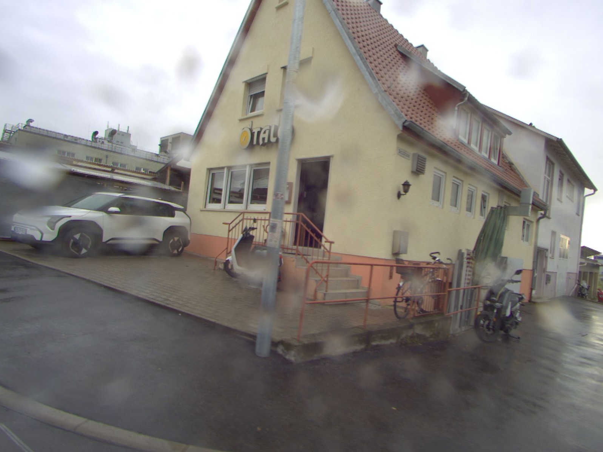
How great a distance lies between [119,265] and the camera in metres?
8.38

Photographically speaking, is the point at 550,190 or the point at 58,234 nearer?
the point at 58,234

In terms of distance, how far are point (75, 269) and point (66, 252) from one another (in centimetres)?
142

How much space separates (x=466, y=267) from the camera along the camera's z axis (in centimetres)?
947

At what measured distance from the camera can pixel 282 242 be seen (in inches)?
161

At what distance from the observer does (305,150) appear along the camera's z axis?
30.7ft

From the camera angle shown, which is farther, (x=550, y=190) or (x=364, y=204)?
(x=550, y=190)

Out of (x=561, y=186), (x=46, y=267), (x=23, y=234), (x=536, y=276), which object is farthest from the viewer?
(x=561, y=186)

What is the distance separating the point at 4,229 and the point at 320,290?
8910 mm

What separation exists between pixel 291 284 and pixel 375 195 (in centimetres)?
250

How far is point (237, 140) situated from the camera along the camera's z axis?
11536 millimetres

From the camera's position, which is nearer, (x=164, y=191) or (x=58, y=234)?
(x=58, y=234)

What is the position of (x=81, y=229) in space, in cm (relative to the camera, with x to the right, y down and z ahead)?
(-497, 9, 854)

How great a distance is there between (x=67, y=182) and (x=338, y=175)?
809 cm

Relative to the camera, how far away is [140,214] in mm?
9911

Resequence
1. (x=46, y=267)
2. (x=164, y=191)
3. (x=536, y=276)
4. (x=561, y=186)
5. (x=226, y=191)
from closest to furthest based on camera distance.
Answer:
(x=46, y=267) → (x=226, y=191) → (x=164, y=191) → (x=536, y=276) → (x=561, y=186)

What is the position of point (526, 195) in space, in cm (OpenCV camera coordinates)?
(755, -99, 1233)

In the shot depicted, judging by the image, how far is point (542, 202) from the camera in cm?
1504

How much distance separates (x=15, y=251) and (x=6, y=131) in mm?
76786

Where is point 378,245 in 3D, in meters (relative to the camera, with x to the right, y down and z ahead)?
(1.58, 0.39, 7.59)

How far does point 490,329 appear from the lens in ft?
22.7

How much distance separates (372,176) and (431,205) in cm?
180

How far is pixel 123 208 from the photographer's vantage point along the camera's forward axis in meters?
9.36
